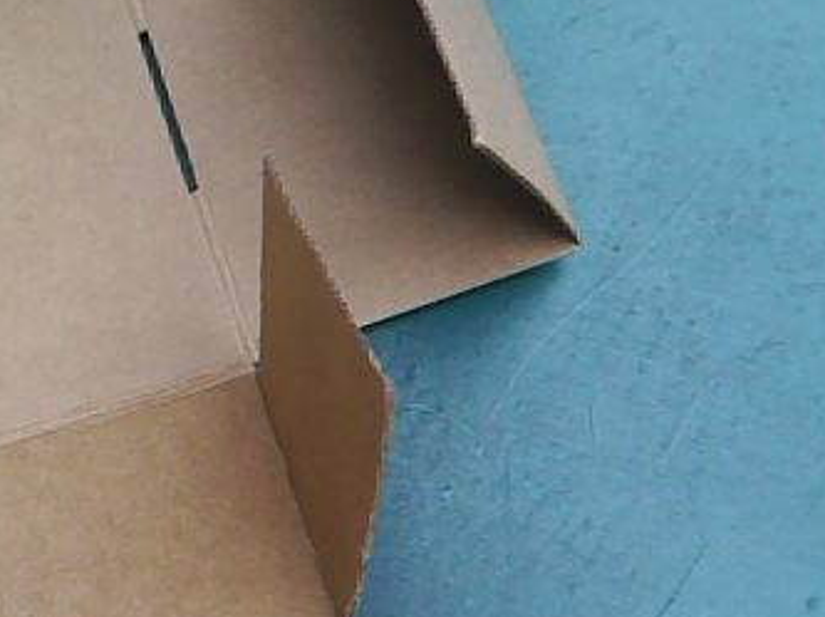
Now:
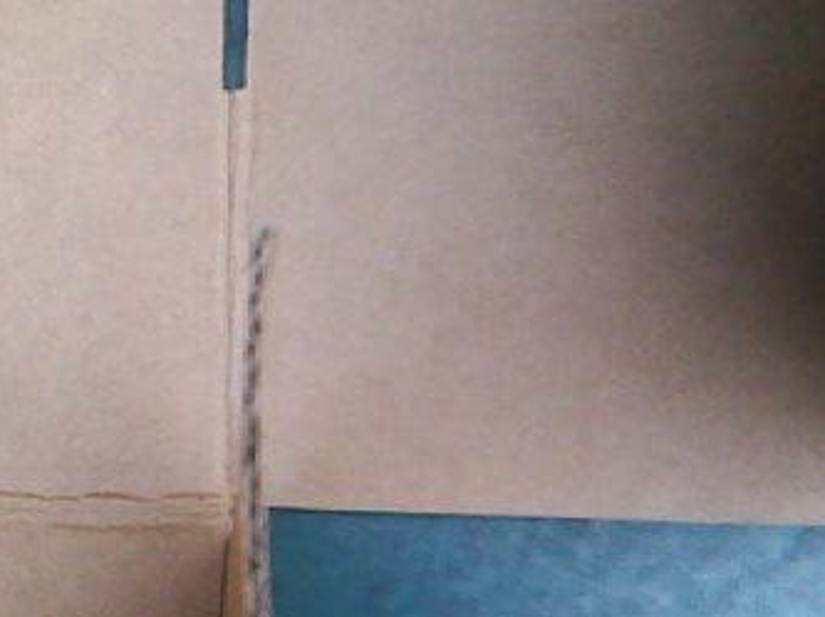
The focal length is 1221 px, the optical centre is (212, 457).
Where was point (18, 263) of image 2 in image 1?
[126, 294]
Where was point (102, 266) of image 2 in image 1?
[165, 283]
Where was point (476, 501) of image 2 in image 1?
[368, 324]
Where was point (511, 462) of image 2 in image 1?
[376, 303]
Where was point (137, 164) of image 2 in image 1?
[166, 235]
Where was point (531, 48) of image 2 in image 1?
[321, 136]
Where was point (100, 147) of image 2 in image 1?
[147, 234]
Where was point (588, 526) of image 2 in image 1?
[420, 319]
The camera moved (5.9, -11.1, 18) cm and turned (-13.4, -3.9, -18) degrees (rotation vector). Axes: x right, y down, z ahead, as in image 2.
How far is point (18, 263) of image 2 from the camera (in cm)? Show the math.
Same point in image 1: (126, 294)
Lens distortion: small
Corrected for the turn = (126, 294) rotated by (13.4, 3.9, 18) degrees = (310, -14)
Disparity in x = 310 - 18 = 292 px
Pixels from centre = 310 - 212 = 98 px
Depth = (focal length × move right - pixels from centre × move ahead) / disparity = (1221 × 5.9 - 98 × 18) / 292 = (7203.9 - 1764) / 292 = 5439.9 / 292 = 18.6 cm
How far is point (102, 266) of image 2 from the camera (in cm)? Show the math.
Same point in image 1: (165, 283)
Lens distortion: small
Corrected for the turn = (165, 283) rotated by (13.4, 3.9, 18) degrees = (353, -13)
Disparity in y = -13 - 266 = -279 px
Pixels from centre = -13 - 457 = -470 px
Depth = (focal length × move down - pixels from centre × move ahead) / disparity = (1221 × (-11.1) - (-470) × 18) / (-279) = (-13553.1 - (-8460)) / (-279) = -5093.1 / (-279) = 18.3 cm
